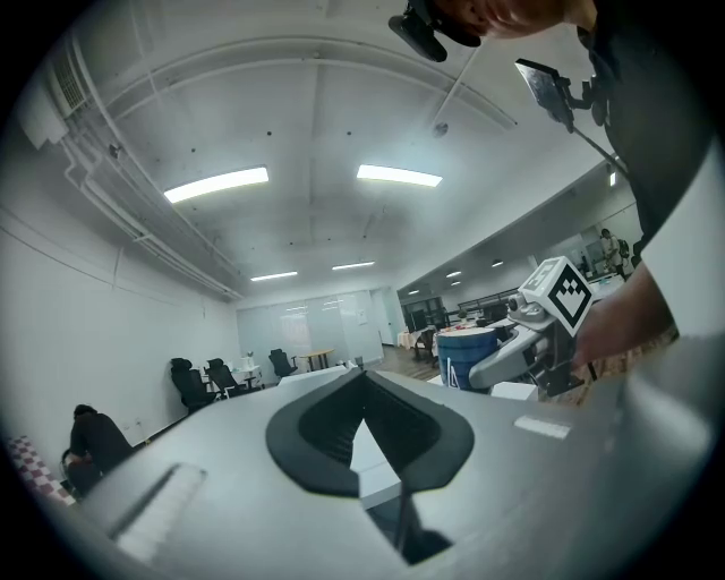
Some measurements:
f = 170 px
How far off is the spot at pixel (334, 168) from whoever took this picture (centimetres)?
Roughly 260.2 centimetres.
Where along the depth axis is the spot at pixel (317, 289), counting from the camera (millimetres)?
I'd estimate 5725 millimetres.
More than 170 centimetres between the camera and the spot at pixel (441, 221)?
Yes
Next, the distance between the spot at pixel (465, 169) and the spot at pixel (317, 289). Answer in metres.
Around 5.285 metres, point to point.
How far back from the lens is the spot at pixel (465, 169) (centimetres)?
Maybe 276.8 centimetres.
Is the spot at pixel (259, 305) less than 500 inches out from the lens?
Yes
